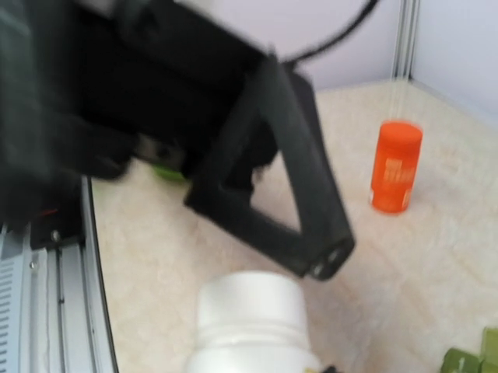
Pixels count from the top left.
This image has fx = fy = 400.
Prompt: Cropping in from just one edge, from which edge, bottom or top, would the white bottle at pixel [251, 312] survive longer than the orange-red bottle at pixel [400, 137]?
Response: Top

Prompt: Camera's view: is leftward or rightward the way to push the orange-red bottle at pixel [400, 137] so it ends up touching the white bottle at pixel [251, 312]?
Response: Leftward

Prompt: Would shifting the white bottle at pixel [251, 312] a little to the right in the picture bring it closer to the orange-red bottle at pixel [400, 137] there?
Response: Yes

